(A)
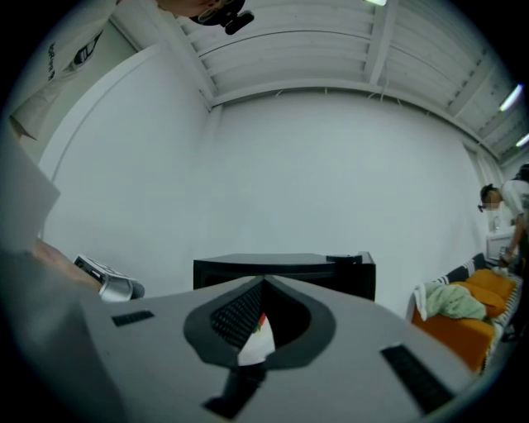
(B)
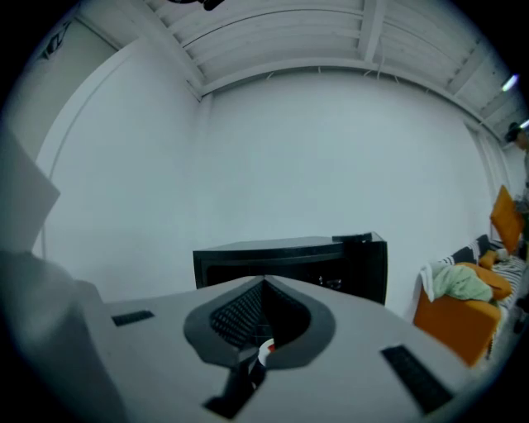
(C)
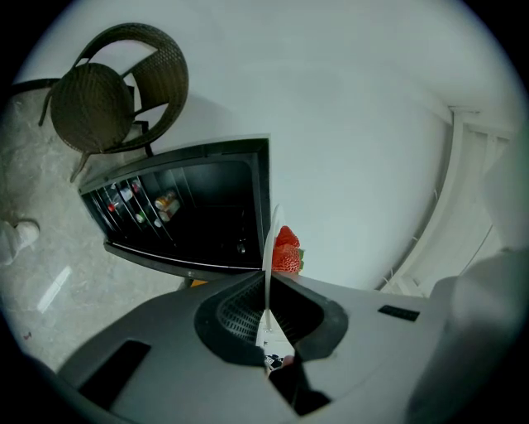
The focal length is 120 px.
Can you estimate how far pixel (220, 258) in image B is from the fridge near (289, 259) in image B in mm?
150
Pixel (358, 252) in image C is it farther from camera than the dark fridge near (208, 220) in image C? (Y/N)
Y
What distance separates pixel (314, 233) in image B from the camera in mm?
782
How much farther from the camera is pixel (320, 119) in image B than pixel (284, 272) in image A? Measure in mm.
590
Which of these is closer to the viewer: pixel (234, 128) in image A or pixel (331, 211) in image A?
pixel (331, 211) in image A
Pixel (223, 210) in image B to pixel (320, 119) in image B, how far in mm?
1092
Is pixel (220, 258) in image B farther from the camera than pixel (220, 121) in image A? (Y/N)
N
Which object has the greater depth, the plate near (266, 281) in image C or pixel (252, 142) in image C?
pixel (252, 142) in image C
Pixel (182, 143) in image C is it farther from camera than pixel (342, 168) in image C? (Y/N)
N
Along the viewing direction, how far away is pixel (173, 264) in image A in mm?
785
